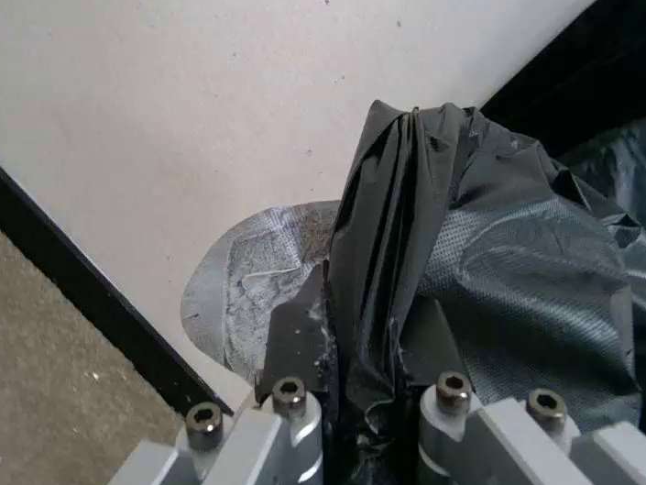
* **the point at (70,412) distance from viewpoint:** 0.50 m
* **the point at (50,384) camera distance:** 0.50 m
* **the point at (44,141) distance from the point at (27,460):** 0.27 m
